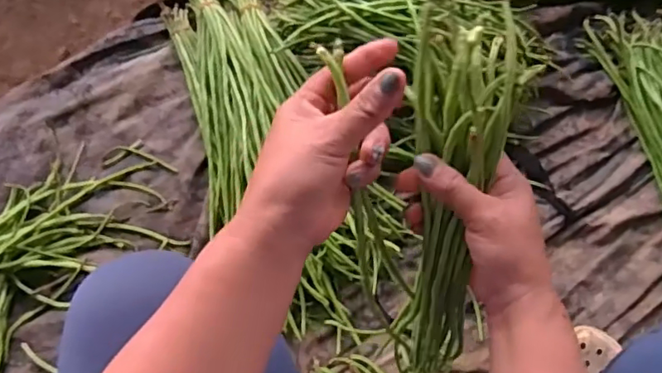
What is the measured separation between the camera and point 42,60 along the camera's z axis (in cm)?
94.0

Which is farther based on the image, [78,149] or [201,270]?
[78,149]

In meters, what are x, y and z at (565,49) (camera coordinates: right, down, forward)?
(0.367, -0.213, 0.840)

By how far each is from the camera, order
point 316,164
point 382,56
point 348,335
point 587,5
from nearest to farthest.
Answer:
1. point 316,164
2. point 382,56
3. point 348,335
4. point 587,5

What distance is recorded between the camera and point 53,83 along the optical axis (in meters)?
0.882

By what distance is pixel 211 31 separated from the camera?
836mm

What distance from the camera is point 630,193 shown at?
76.5 cm

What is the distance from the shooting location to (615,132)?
792mm

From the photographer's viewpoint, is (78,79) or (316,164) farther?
(78,79)

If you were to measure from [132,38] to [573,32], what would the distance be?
690 millimetres

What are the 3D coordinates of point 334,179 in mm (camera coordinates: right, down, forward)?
(3, -4, 350)

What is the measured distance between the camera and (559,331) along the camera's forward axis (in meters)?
0.357

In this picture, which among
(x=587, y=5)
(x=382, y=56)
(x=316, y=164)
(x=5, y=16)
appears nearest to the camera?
(x=316, y=164)

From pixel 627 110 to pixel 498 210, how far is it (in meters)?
0.564

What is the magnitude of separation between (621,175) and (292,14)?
531 millimetres

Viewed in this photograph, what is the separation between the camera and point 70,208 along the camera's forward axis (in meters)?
0.830

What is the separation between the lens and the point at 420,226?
1.356 feet

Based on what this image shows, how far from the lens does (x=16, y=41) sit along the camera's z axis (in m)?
0.955

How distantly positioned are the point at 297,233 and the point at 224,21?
0.564 m

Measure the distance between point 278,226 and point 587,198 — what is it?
1.937 feet

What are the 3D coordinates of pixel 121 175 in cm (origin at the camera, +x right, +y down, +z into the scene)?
(-30.5, -1.4, 85.4)

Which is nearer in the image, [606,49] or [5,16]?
[606,49]

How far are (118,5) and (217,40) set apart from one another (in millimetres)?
255
